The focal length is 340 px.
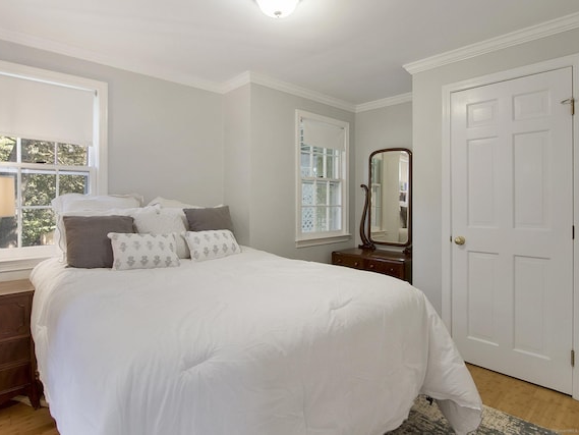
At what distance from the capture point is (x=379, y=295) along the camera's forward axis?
5.43 feet

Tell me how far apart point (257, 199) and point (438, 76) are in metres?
1.90

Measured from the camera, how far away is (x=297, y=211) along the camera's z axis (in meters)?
3.72

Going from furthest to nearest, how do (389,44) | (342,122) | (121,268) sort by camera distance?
1. (342,122)
2. (389,44)
3. (121,268)

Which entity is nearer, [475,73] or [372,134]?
[475,73]

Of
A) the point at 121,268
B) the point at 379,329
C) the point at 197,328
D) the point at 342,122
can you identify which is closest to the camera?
the point at 197,328

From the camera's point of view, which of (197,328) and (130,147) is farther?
(130,147)

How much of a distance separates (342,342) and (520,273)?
6.15ft

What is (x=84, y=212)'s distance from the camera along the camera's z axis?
90.8 inches

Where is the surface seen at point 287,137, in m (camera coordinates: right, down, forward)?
(-0.02, -0.85, 3.61)

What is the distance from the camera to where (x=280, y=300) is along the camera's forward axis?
1.47 metres

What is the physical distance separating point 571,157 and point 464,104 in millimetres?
818

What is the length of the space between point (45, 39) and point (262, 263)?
2289 millimetres

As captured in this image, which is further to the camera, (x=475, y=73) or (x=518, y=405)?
(x=475, y=73)

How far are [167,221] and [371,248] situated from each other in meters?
2.52

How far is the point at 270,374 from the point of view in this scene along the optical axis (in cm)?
109

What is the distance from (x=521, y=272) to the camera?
2.52m

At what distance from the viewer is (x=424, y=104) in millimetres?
2974

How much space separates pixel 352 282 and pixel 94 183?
2.26 meters

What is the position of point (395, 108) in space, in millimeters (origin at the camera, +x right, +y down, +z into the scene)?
(1217, -1256, 3987)

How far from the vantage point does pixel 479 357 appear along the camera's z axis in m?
2.72

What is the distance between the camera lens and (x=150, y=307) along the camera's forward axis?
135 centimetres

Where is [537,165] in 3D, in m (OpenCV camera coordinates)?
(1.72, -0.36, 2.43)
